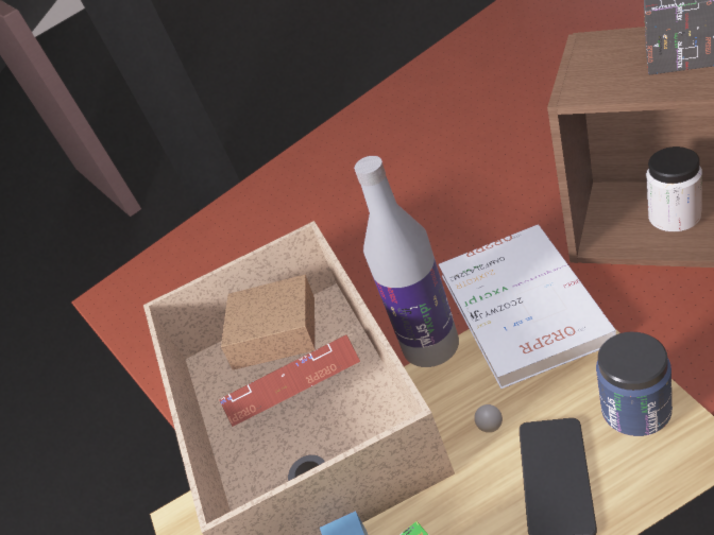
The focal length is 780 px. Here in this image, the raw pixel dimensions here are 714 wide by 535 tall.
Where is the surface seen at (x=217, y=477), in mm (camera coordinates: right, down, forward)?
(-170, 255, 946)

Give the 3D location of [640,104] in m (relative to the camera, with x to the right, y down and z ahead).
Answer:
(0.307, -0.177, 0.851)

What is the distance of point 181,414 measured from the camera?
0.92 metres

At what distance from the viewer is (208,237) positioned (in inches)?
52.64

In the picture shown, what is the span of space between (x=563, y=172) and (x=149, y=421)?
1.60 meters

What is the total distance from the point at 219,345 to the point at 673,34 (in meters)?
0.71

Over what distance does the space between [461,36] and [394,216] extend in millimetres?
844

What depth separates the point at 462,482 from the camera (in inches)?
34.20

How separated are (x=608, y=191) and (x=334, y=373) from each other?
0.49m

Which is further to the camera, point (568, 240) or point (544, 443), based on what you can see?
point (568, 240)

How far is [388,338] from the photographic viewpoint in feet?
3.46

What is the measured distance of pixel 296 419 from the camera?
3.261ft

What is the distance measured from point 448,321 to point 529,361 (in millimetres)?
109

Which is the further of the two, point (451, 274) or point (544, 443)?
point (451, 274)

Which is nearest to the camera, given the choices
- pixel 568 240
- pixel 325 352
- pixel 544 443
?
pixel 544 443

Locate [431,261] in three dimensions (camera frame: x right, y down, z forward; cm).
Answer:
(8.7, -0.7, 90.5)

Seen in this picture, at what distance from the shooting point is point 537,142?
4.143 ft

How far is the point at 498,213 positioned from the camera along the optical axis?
1.17m

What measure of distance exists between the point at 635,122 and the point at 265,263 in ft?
1.76

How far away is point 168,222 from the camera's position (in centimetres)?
288.4

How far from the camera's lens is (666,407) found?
822mm

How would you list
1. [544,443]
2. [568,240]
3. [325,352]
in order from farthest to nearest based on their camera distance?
[568,240], [325,352], [544,443]
